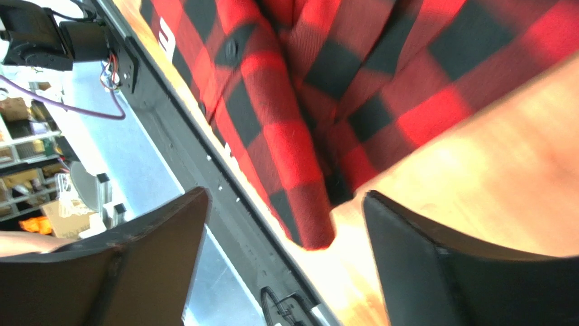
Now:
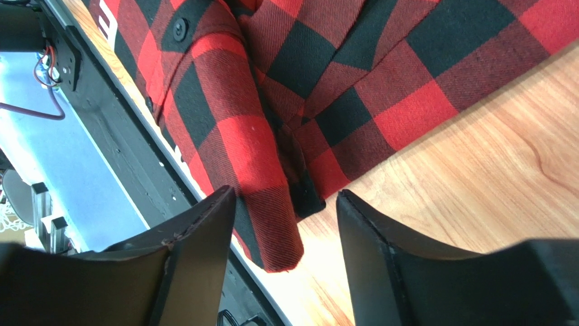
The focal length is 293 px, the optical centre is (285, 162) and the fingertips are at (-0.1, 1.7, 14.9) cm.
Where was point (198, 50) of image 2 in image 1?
[246, 67]
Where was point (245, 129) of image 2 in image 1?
[286, 133]
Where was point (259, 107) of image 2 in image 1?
[298, 115]
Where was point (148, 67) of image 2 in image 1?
[202, 78]
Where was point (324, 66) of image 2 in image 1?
[353, 73]
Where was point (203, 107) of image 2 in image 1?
[251, 114]
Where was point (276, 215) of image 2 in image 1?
[313, 204]
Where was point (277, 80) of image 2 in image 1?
[313, 85]
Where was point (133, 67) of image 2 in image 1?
[189, 77]
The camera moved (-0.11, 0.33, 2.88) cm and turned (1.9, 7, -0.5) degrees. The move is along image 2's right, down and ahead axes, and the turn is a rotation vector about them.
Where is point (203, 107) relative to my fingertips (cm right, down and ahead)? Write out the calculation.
In image 1: (251, 114)
Lens distortion: small, but the point shifts too little to triangulate reliably
Estimated depth ≈ 16.4 cm
Right of the camera = (x - centre x) * depth / focal length = (203 - 285) * 16.4 / 293 = -4.6 cm
Down from the camera = (y - centre y) * depth / focal length = (107 - 162) * 16.4 / 293 = -3.1 cm
From the fingertips = (right, down, depth) - fingertips = (-4.6, -3.1, 16.4) - (-0.1, 1.7, 14.9) = (-4.5, -4.8, 1.5) cm
Between the fingers? no
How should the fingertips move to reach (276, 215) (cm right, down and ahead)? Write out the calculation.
In image 1: (313, 204)
Lens distortion: small
With the camera's turn undone = (313, 204) rotated by (-1.9, -7, 0.5) degrees = (277, 214)
Parallax in x = 277 - 276 = 1 px, too small to triangulate
Estimated depth ≈ 14.8 cm
Right of the camera = (x - centre x) * depth / focal length = (276 - 285) * 14.8 / 293 = -0.5 cm
Down from the camera = (y - centre y) * depth / focal length = (215 - 162) * 14.8 / 293 = 2.7 cm
From the fingertips = (right, down, depth) - fingertips = (-0.5, 2.7, 14.8) - (-0.1, 1.7, 14.9) = (-0.4, 1.0, -0.1) cm
Between the fingers? yes
